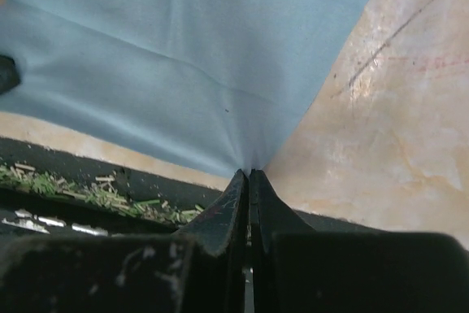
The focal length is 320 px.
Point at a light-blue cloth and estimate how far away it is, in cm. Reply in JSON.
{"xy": [184, 49], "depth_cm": 13.0}
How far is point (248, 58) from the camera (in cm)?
12.9
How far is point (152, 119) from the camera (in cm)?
14.1
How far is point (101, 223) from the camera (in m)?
0.174
